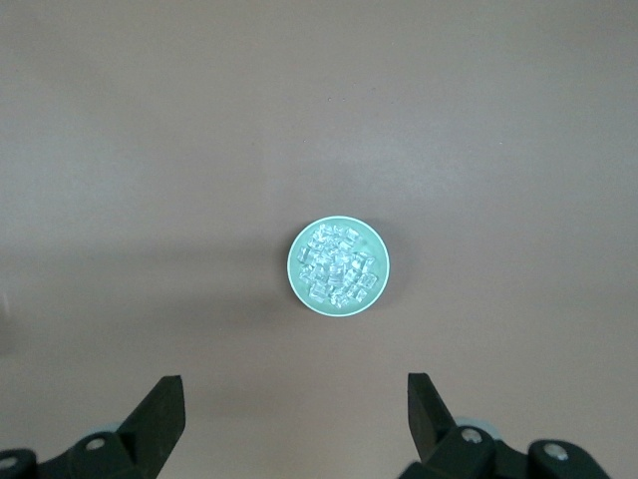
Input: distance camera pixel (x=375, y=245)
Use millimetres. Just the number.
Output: 531
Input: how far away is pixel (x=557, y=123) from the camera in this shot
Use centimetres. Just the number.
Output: 53.7
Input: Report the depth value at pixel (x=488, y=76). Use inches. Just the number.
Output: 21.0
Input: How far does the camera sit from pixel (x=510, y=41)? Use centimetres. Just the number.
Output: 52.7
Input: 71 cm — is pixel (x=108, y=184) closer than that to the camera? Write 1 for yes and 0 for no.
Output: 1
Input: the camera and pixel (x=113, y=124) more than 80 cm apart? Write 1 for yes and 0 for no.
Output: 0
